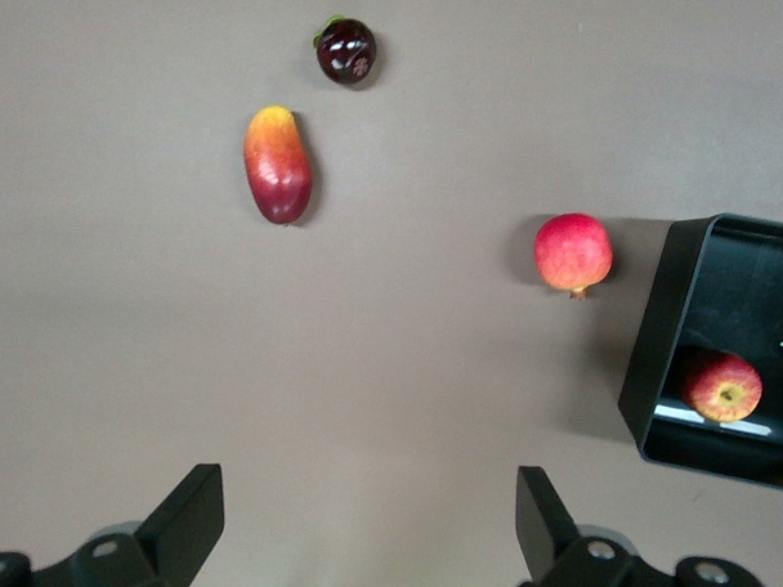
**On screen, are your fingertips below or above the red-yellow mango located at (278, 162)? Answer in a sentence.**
In the frame, the fingertips are below the red-yellow mango located at (278, 162).

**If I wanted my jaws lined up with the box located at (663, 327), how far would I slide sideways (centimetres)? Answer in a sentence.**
The horizontal offset in the image from the tool tip to the box located at (663, 327) is 26.7 centimetres to the right.

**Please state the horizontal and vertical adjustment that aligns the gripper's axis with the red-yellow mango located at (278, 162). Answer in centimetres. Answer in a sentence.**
Aligning the claw with the red-yellow mango located at (278, 162) in gripper coordinates takes 11.5 centimetres to the left and 17.5 centimetres up.

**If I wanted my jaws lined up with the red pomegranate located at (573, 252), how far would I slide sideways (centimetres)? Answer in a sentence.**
The horizontal offset in the image from the tool tip to the red pomegranate located at (573, 252) is 17.6 centimetres to the right.

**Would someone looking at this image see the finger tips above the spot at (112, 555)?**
Yes.

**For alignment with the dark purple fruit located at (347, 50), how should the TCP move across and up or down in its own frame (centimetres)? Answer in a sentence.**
In the gripper frame, pointing the fingers straight at the dark purple fruit located at (347, 50) calls for a shift of 4.3 centimetres to the left and 27.9 centimetres up.

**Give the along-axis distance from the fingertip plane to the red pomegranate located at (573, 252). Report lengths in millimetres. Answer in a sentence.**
Moving straight along its axis, the tool tip reaches the level of the red pomegranate located at (573, 252) after 323 millimetres.

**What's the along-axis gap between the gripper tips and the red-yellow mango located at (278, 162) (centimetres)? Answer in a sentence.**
Along the tool axis, the red-yellow mango located at (278, 162) sits beyond the tool tip by 35.9 centimetres.

